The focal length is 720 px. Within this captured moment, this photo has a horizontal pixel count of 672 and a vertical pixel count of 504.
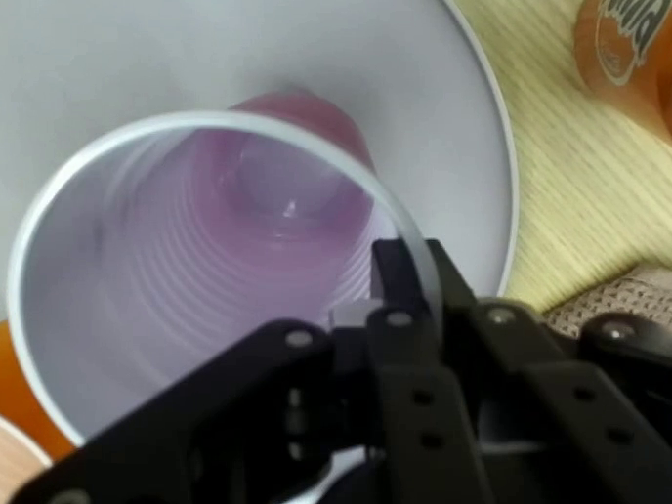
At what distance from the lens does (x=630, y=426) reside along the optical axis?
0.096 metres

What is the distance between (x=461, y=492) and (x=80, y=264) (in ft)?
0.407

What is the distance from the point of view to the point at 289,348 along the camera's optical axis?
11.8cm

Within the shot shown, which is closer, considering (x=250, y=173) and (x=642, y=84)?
(x=642, y=84)

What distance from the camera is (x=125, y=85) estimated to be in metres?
0.277

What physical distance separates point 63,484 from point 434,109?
0.689 feet

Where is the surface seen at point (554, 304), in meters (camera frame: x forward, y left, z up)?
(0.295, -0.086, -0.021)

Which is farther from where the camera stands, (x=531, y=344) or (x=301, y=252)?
(x=301, y=252)

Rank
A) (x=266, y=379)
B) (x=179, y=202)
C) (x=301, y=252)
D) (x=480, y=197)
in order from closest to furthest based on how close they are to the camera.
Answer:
(x=266, y=379) < (x=179, y=202) < (x=301, y=252) < (x=480, y=197)

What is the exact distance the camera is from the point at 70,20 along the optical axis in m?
0.269

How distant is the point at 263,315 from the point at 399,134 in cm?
9.5

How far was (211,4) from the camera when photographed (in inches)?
10.36

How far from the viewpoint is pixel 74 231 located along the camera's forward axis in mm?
169

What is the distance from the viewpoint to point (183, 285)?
0.710 ft

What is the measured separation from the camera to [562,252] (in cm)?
28.7

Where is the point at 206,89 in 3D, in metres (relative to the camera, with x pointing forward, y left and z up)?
(0.275, 0.051, 0.064)

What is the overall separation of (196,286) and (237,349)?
106 millimetres

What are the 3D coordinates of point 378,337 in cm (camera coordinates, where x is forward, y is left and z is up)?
(12.4, -0.7, -1.4)

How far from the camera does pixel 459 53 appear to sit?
0.851 ft

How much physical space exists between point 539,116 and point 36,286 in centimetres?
19.1

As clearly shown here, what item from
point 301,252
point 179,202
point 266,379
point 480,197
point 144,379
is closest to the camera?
point 266,379

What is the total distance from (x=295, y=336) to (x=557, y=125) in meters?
0.184

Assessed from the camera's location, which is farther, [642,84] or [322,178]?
[322,178]
